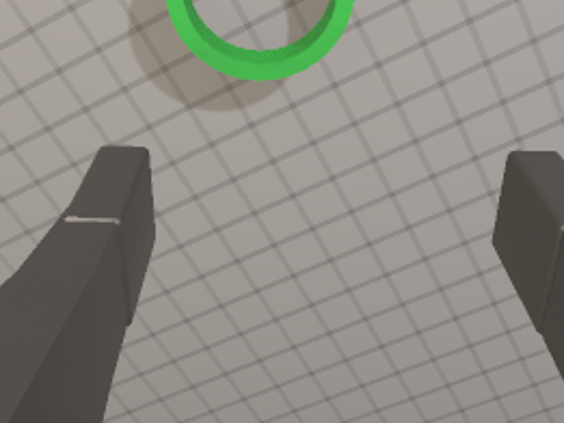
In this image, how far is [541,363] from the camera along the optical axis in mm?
471

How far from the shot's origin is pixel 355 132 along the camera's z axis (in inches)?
14.80

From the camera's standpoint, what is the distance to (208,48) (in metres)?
0.323

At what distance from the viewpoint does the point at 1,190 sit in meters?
0.392

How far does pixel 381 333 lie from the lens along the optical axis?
0.455 metres

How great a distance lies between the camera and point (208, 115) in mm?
368

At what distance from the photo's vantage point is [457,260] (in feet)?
1.393
